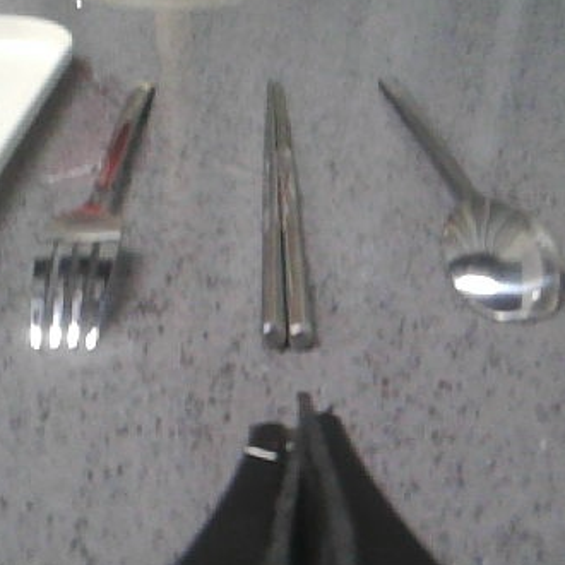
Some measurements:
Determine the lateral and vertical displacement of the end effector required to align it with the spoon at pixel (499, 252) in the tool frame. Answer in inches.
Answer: Right: 2.5 inches; down: 0.9 inches
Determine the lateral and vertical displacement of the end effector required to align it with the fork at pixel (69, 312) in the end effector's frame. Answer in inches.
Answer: Left: 2.5 inches; down: 1.1 inches
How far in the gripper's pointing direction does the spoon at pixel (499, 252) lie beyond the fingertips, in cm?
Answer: About 15.5 centimeters
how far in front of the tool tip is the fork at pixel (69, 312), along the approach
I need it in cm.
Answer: About 11.6 centimeters
